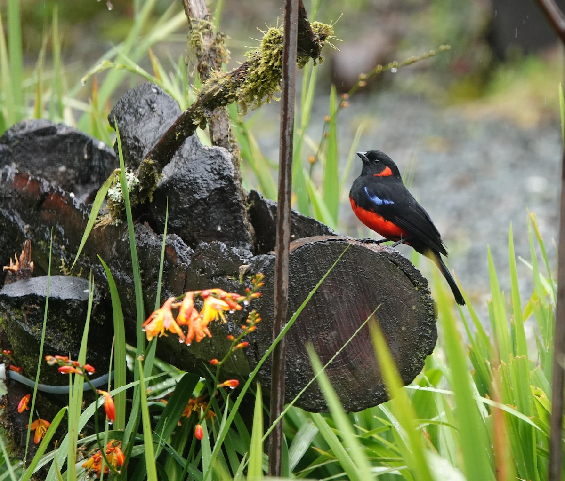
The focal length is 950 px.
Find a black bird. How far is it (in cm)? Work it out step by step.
Location: (396, 211)
Edges: (357, 152), (464, 303)
Size in the image = √((464 - 357)² + (303 - 152)²) = 185 px
Actual size ≈ 18.0 cm
Depth = focal length · actual size / size in the image = 950 · 18.0 / 185 = 92.4 cm
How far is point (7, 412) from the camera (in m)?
0.836
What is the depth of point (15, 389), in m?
0.838
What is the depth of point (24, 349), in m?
0.811
